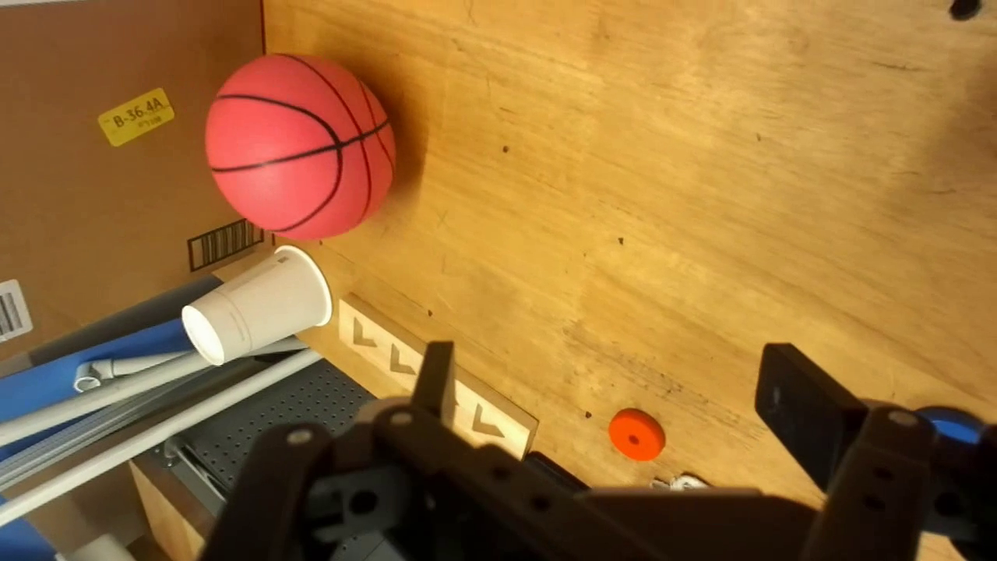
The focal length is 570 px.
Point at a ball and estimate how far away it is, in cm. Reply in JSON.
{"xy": [299, 137], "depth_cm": 32.9}
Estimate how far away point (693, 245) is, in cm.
31.4
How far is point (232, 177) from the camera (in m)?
0.340
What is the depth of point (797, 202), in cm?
27.4
